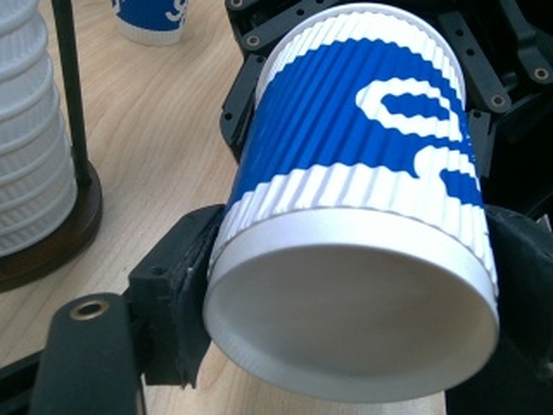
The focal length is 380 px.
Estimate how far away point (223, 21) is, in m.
0.424
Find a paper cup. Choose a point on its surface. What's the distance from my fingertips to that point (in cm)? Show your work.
Where the fingertips would meet: pixel (341, 232), depth ~ 11.4 cm
Paper cup: pixel (351, 313), depth ~ 6.7 cm
Forward = object depth - fingertip depth = 6.7 - 11.4 = -4.7 cm
Right of the fingertips ~ -0.2 cm
Down from the fingertips ~ 1.2 cm
Total distance = sqrt(forward**2 + right**2 + down**2) = sqrt((-4.7)**2 + (-0.2)**2 + 1.2**2) = 4.9 cm
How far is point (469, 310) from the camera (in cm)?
6.2
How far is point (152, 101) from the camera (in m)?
0.297
